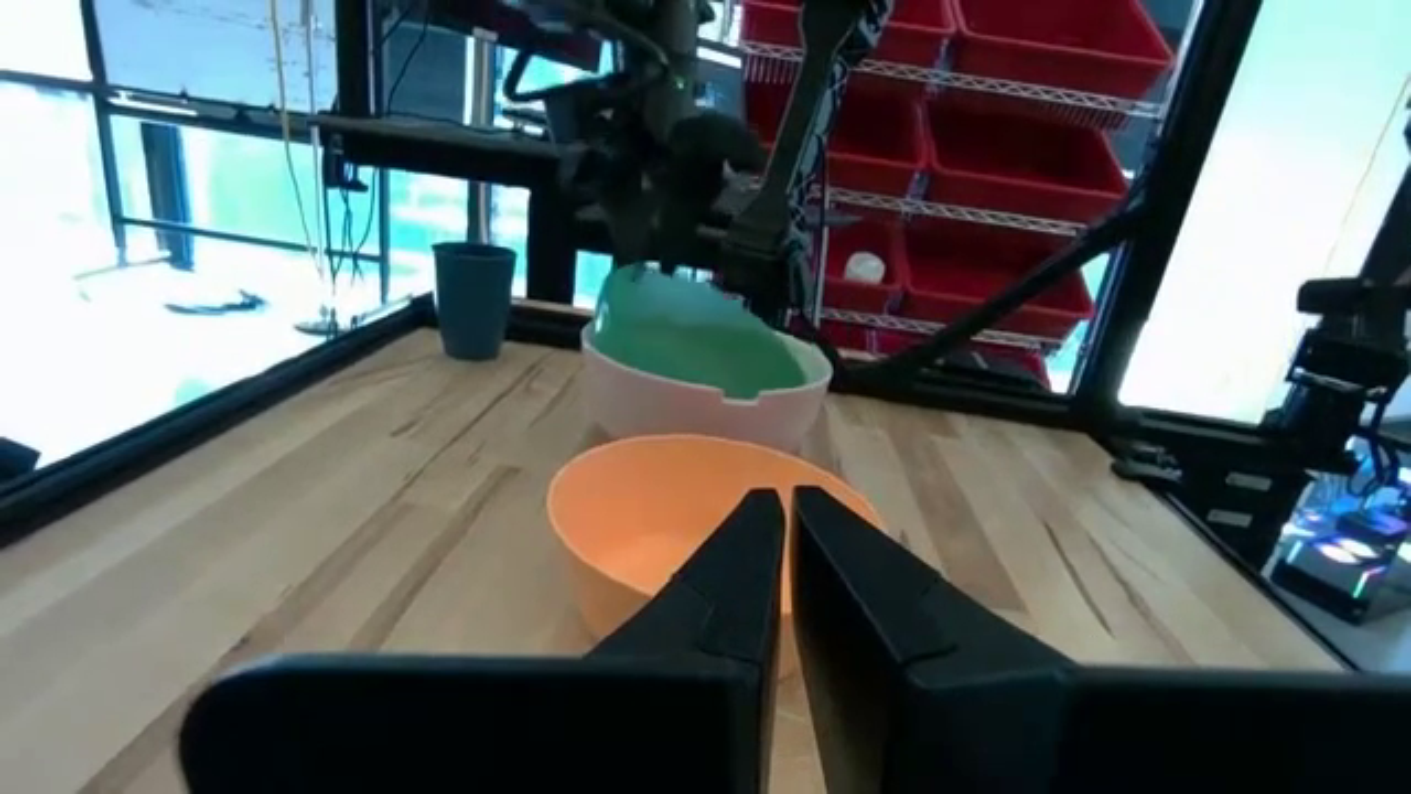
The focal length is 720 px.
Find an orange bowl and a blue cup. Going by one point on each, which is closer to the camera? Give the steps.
Orange bowl: pixel (644, 495), depth ≈ 41.6 cm
Blue cup: pixel (472, 263), depth ≈ 67.2 cm
Compare the depths: 41.6 < 67.2
Answer: orange bowl
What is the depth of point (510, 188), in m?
1.10
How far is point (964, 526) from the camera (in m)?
0.53
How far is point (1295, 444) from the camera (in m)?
0.75
